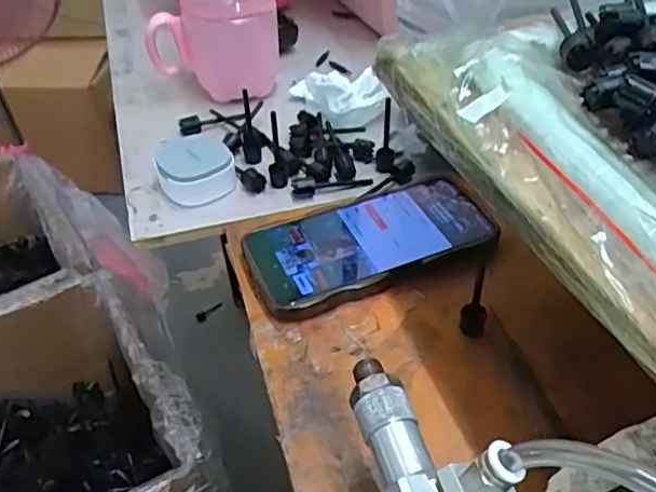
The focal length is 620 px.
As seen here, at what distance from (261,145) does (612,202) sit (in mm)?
323

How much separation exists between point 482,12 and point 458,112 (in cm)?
13.1

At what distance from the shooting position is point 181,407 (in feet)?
2.099

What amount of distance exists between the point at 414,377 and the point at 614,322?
157 millimetres

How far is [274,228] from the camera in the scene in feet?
1.399

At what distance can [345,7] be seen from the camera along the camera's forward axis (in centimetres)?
71.7

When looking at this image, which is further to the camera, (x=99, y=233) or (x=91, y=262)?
(x=99, y=233)

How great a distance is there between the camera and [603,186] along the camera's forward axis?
236 mm

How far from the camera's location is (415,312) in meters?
0.387

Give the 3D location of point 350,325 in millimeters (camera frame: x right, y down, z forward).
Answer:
(14, 49, 383)

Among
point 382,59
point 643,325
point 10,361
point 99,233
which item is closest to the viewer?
point 643,325

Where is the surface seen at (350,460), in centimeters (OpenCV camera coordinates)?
(1.1, 10.9, 31.7)

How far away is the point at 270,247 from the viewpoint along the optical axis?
0.416 metres

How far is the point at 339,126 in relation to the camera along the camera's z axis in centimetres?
51.8

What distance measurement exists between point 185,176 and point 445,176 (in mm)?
193

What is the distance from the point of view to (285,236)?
420 mm

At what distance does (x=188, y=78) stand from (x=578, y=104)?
0.388m

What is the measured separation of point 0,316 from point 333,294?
0.522 metres

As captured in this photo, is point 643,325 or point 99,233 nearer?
point 643,325

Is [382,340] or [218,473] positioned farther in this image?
[218,473]

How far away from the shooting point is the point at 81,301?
2.533 ft

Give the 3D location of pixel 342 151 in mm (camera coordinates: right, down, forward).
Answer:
(12, -76, 498)

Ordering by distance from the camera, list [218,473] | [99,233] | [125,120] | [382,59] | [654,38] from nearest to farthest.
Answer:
[654,38]
[382,59]
[125,120]
[218,473]
[99,233]
